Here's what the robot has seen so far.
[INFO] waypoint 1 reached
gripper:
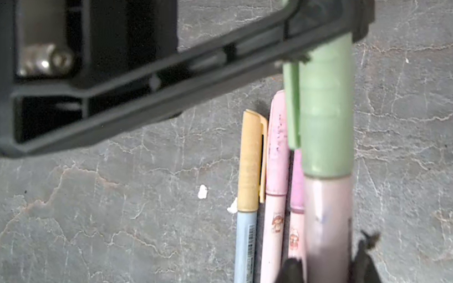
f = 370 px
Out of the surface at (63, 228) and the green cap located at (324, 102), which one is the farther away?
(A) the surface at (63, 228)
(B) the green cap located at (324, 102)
(A) the surface at (63, 228)

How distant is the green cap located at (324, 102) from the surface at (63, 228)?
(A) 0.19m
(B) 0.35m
(B) 0.35m

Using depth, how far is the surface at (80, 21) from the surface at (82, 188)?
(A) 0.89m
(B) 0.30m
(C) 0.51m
(B) 0.30m

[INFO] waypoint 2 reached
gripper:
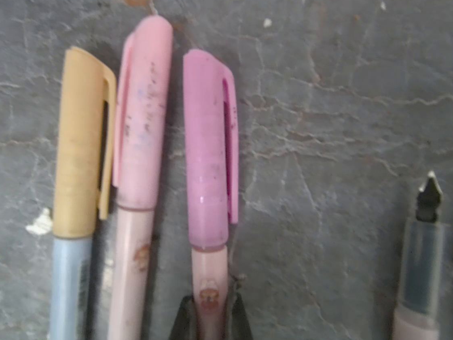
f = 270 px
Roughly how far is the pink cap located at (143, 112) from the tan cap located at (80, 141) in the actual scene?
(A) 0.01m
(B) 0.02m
(B) 0.02m

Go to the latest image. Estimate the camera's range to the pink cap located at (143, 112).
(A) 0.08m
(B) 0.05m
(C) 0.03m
(A) 0.08m

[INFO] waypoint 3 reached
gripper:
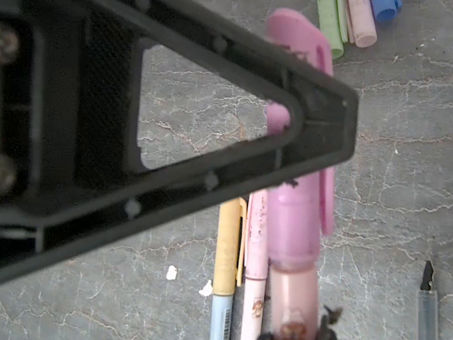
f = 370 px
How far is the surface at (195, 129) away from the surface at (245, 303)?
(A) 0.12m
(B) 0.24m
(A) 0.12m

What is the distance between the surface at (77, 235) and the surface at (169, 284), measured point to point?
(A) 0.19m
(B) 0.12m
(A) 0.19m

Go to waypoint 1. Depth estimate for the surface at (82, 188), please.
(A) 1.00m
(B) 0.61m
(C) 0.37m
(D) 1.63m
(C) 0.37m

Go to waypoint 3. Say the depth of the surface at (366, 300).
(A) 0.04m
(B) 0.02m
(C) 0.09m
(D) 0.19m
(D) 0.19m

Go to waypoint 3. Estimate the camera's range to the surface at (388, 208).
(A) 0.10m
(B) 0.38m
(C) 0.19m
(C) 0.19m

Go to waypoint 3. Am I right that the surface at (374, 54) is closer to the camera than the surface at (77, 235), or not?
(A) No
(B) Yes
(A) No

